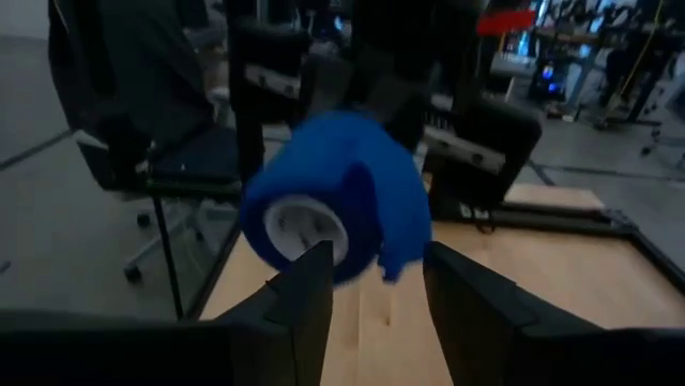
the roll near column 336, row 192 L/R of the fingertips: Left.
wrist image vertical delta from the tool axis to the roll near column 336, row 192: 2 centimeters up.
